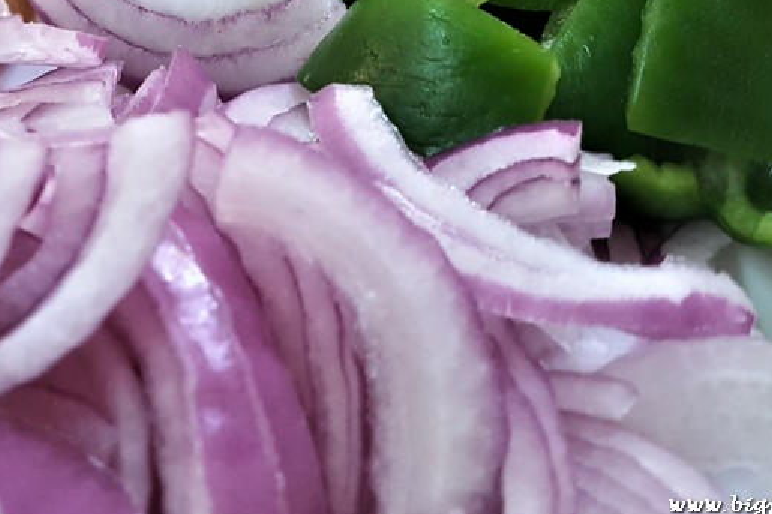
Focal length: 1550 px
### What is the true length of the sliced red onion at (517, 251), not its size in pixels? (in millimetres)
about 52 mm

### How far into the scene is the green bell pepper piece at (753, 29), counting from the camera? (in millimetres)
about 187 mm

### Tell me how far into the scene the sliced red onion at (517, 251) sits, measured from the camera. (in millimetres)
about 170 mm

